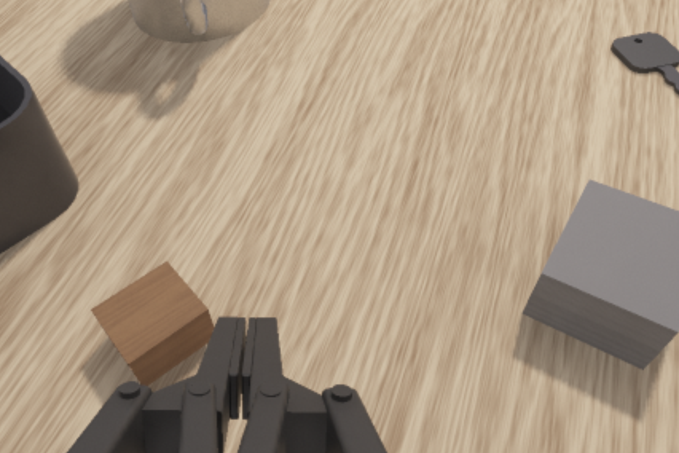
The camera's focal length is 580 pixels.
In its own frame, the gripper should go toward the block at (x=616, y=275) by one hundred seventeen millimetres right and eight millimetres up.
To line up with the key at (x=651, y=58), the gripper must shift right.
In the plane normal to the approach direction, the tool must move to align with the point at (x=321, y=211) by twenty-six millimetres right and ten millimetres up.
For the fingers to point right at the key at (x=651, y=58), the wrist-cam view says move up.
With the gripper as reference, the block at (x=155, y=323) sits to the left.
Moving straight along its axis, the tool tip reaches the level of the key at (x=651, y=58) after one hundred fifty-eight millimetres.
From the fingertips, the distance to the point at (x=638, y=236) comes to one hundred thirty-seven millimetres.
